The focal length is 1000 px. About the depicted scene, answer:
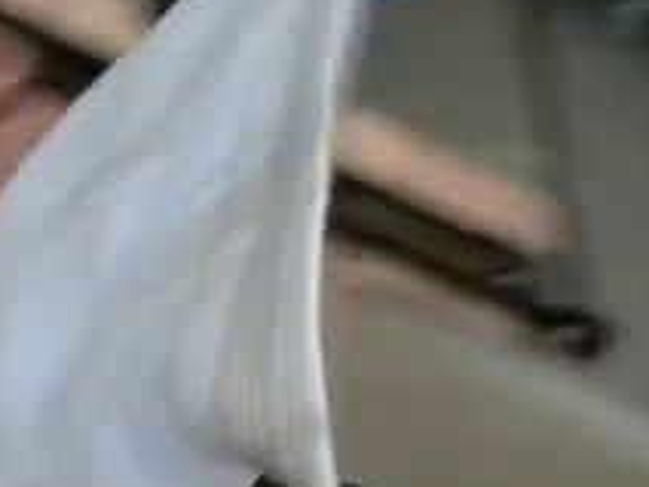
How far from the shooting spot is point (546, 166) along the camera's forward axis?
2861 millimetres

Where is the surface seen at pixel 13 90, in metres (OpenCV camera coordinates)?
(-0.216, -0.105, 0.681)

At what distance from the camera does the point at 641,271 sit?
2.77m

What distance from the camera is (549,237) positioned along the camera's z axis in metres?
0.98

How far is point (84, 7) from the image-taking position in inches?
33.01

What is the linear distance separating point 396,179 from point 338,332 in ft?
1.45

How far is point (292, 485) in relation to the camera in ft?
0.33

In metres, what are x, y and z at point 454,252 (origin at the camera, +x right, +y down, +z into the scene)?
(0.109, 0.010, 0.881)

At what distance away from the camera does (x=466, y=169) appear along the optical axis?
99.0 cm

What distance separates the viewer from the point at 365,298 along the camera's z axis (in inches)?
18.81

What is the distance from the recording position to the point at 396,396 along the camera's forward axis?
0.52 m

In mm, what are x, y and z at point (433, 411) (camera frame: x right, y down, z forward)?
(56, 89, 524)

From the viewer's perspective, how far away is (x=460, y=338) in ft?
1.61
